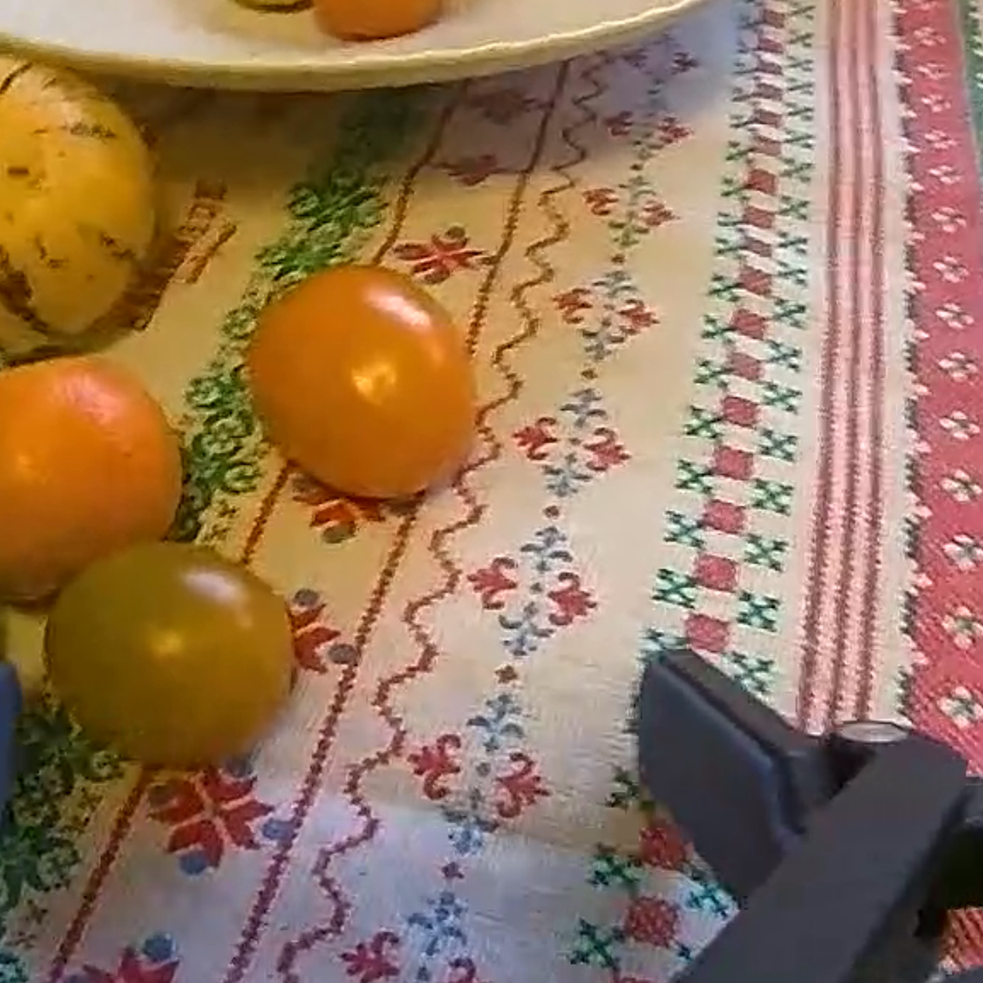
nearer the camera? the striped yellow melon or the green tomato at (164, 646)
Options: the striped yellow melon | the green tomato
the green tomato
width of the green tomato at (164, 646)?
3.2cm
